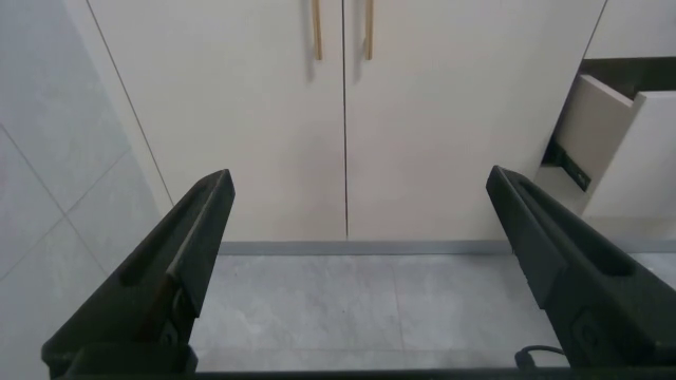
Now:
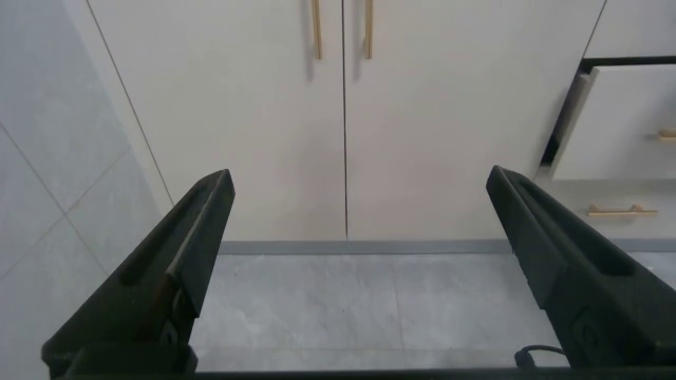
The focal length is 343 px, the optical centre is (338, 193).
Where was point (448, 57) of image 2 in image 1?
[448, 58]
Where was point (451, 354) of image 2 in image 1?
[451, 355]
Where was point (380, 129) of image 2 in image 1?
[381, 129]
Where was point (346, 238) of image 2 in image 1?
[347, 238]
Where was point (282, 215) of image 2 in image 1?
[282, 216]
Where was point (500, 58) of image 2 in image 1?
[500, 59]
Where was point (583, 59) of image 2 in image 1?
[584, 60]
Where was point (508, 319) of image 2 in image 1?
[508, 320]
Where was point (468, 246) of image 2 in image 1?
[468, 247]
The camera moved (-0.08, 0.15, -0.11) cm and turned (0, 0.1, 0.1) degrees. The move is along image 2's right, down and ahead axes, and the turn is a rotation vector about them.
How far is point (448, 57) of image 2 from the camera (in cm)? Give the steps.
Same point in image 1: (448, 58)
Lens distortion: small
With the camera's turn undone = (448, 58) rotated by (0, -0.1, -0.1) degrees = (447, 58)
Shift in x = 447 - 448 = -1 px, too small to triangulate
Depth: about 55.0 cm
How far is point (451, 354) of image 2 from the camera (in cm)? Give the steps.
Same point in image 1: (451, 355)
Lens distortion: small
With the camera's turn undone = (451, 355) rotated by (0, -0.1, -0.1) degrees = (451, 355)
Shift in y = 355 - 354 = 1 px, too small to triangulate
Depth: about 71.5 cm
